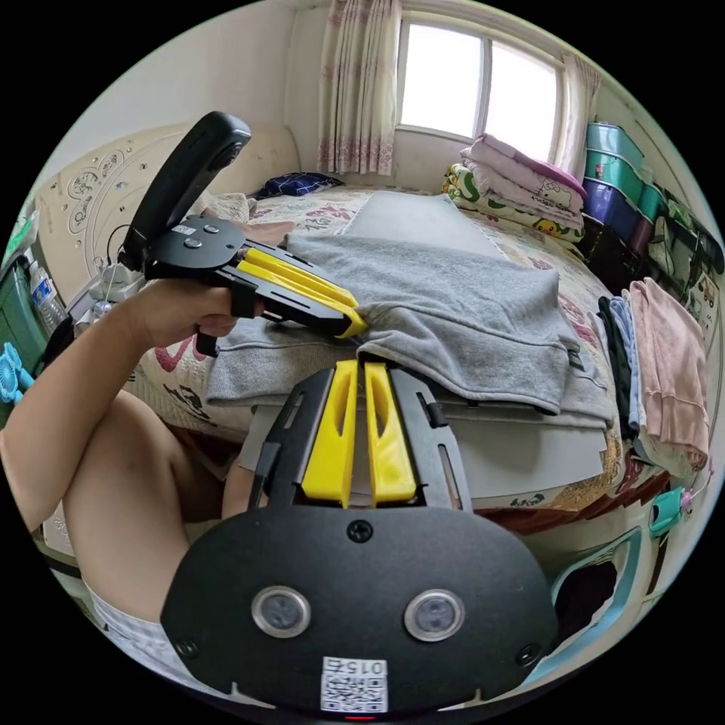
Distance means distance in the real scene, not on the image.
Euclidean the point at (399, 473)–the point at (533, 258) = 97 centimeters.
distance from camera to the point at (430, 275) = 33 centimeters.
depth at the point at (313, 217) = 66 centimeters.
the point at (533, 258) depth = 60 centimeters.
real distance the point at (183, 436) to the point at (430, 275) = 59 centimeters.
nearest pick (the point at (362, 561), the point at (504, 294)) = The point at (362, 561).
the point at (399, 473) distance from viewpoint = 6 centimeters.
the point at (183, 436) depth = 36 centimeters.
